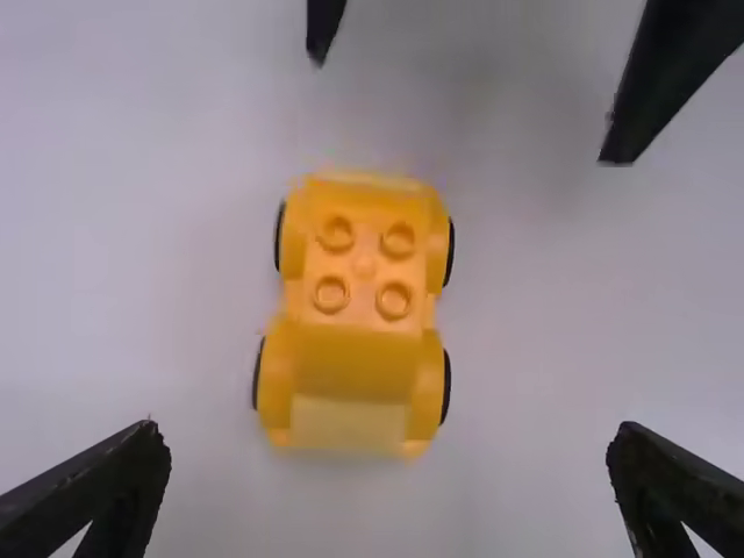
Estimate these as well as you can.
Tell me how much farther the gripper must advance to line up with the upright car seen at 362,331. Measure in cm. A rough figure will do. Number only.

3

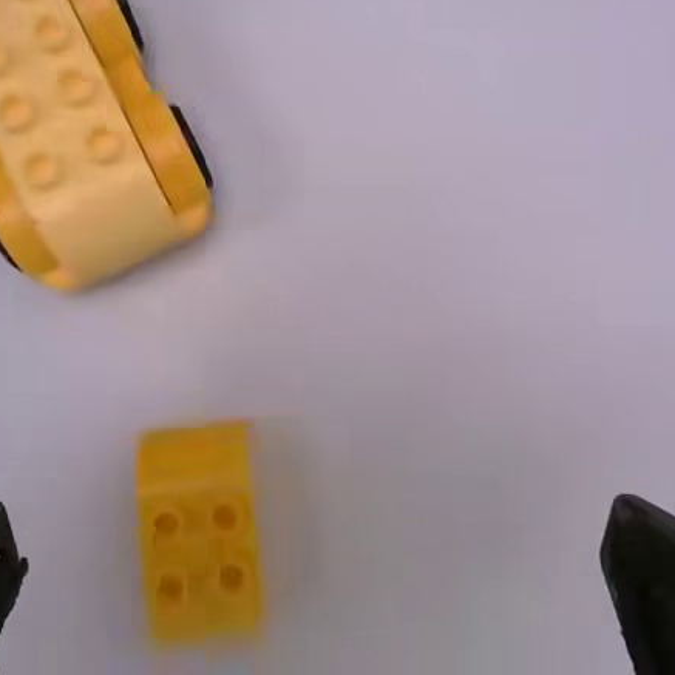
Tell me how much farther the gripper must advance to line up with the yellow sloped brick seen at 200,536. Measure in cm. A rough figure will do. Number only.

5

